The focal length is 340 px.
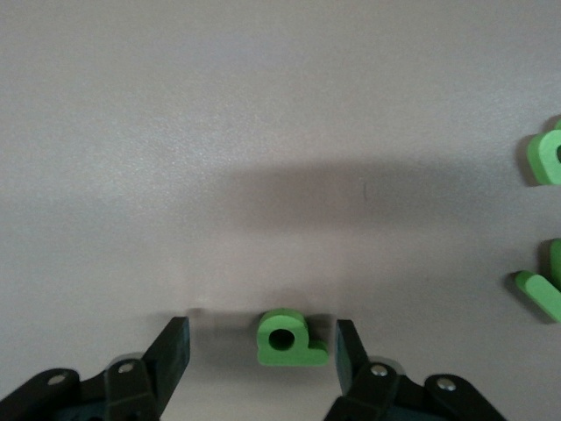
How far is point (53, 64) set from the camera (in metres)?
0.149

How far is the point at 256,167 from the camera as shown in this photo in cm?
15.2

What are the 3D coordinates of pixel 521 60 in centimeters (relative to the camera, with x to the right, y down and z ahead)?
(10.2, -6.6, 14.4)

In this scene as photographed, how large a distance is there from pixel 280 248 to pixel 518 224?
10.8 centimetres

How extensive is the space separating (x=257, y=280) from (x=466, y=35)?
0.141 meters

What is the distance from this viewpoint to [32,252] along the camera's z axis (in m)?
0.159

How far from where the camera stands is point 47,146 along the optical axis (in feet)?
0.504

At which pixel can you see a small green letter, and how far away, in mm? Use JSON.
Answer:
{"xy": [289, 338], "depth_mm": 160}

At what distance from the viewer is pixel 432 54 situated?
0.475ft

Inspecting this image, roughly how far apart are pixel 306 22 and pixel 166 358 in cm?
14.8

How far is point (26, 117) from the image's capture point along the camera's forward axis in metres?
0.152

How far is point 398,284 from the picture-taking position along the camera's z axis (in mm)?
157

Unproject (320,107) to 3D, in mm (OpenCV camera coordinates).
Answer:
(16, -47, 149)

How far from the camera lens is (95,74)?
0.490 feet

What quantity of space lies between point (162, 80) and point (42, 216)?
0.085 m
